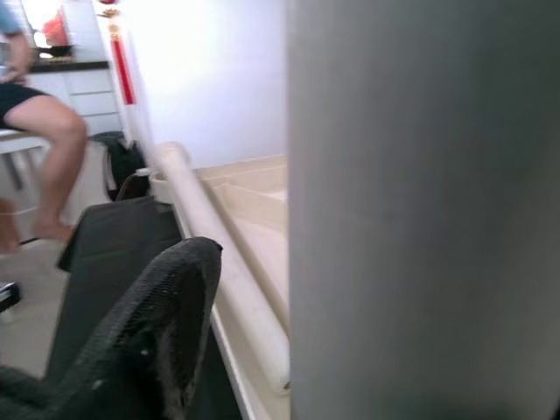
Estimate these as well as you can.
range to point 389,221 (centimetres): 6.4
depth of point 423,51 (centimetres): 7.2
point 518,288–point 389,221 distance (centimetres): 2.4
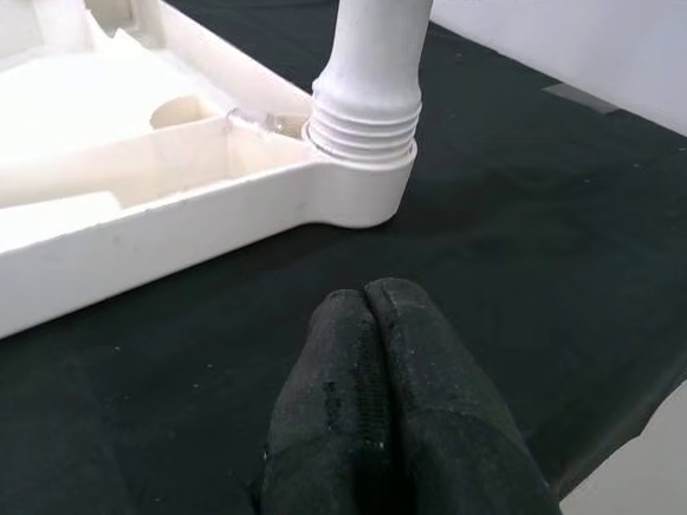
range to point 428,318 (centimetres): 7.7
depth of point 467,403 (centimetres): 6.0
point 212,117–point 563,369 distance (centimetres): 17.8
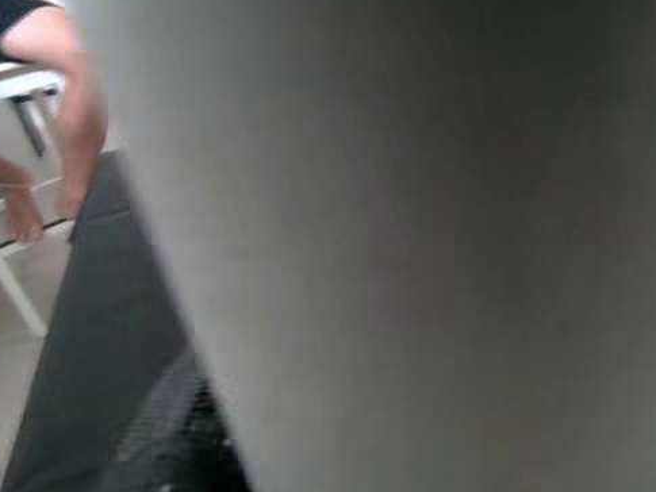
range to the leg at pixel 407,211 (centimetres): 4.5
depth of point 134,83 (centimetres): 4.8
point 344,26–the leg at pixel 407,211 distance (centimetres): 1.5
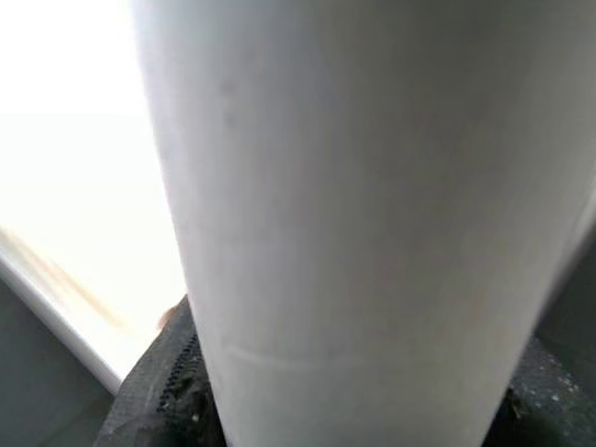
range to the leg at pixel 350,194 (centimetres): 4.4
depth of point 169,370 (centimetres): 6.4
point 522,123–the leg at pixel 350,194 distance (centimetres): 1.8
